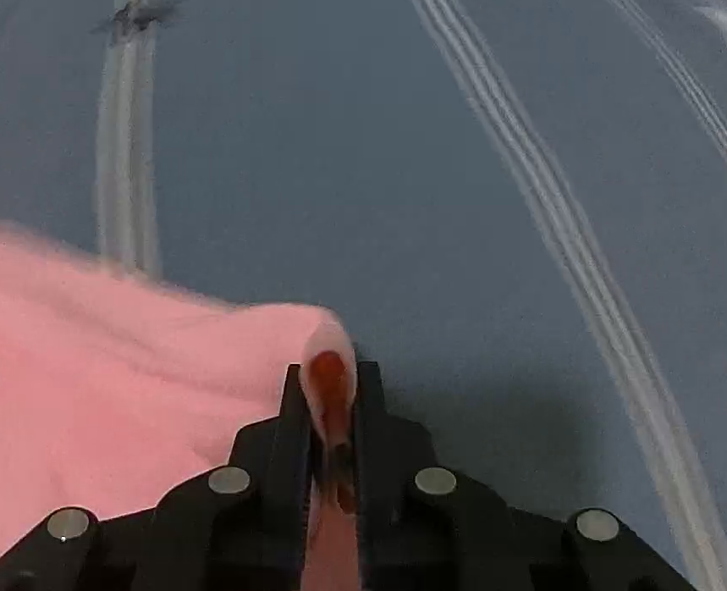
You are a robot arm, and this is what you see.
the depth at the surface at (118, 359)? Roughly is fine.
Answer:
138mm
Say the depth of the surface at (568, 53). Roughly is fine.
Answer:
269mm
Need to know if the surface at (536, 312) is further from the camera than the surface at (650, 63). Return a boolean.
Answer:
false
How far is the surface at (548, 391) from where the picture was taken? Roughly is fine.
Answer:
176mm
